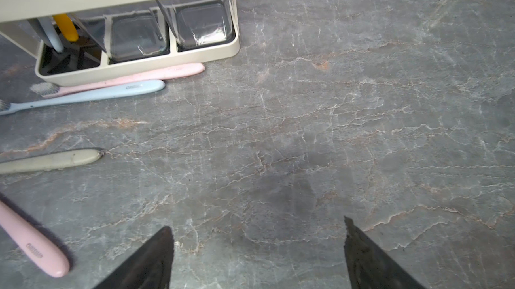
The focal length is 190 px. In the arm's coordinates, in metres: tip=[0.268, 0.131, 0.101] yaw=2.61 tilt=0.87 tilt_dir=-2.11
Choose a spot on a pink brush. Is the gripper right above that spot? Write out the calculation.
Pink brush: at (47, 90)
Where the gripper would land: (258, 230)
Gap right in the picture ≈ -0.233 m
Gap up in the picture ≈ 0.130 m
Picture right, in the arm's axes = (cos(yaw), sin(yaw)) = (cos(2.61), sin(2.61)) = (-0.862, 0.507)
Picture up, in the arm's axes = (-sin(yaw), cos(yaw)) = (-0.507, -0.862)
Move = gap right × picture right + gap up × picture up = -0.233 × (-0.862, 0.507) + 0.130 × (-0.507, -0.862) = (0.135, -0.230) m
Target = tip + move = (0.268, 0.131) + (0.135, -0.230) = (0.403, -0.099) m
Length of the move = √(0.135² + (-0.230)²) = 0.267 m
Lined up (within 0.02 m)? 0.267 ≥ 0.02, so no
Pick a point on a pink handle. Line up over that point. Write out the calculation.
Pink handle: at (38, 247)
Where the gripper would land: (258, 230)
Gap right in the picture ≈ -0.187 m
Gap up in the picture ≈ -0.012 m
Picture right, in the arm's axes = (cos(yaw), sin(yaw)) = (cos(2.61), sin(2.61)) = (-0.862, 0.507)
Picture up, in the arm's axes = (-sin(yaw), cos(yaw)) = (-0.507, -0.862)
Move = gap right × picture right + gap up × picture up = -0.187 × (-0.862, 0.507) + (-0.012) × (-0.507, -0.862) = (0.167, -0.084) m
Target = tip + move = (0.268, 0.131) + (0.167, -0.084) = (0.435, 0.047) m
Length of the move = √(0.167² + (-0.084)²) = 0.187 m
Already lined up (within 0.02 m)? 0.187 ≥ 0.02, so no
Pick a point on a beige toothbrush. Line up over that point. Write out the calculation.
Beige toothbrush: at (79, 157)
Where the gripper would land: (258, 230)
Gap right in the picture ≈ -0.179 m
Gap up in the picture ≈ 0.061 m
Picture right, in the arm's axes = (cos(yaw), sin(yaw)) = (cos(2.61), sin(2.61)) = (-0.862, 0.507)
Picture up, in the arm's axes = (-sin(yaw), cos(yaw)) = (-0.507, -0.862)
Move = gap right × picture right + gap up × picture up = -0.179 × (-0.862, 0.507) + 0.061 × (-0.507, -0.862) = (0.123, -0.143) m
Target = tip + move = (0.268, 0.131) + (0.123, -0.143) = (0.391, -0.012) m
Length of the move = √(0.123² + (-0.143)²) = 0.189 m
Already lined up (within 0.02 m)? 0.189 ≥ 0.02, so no
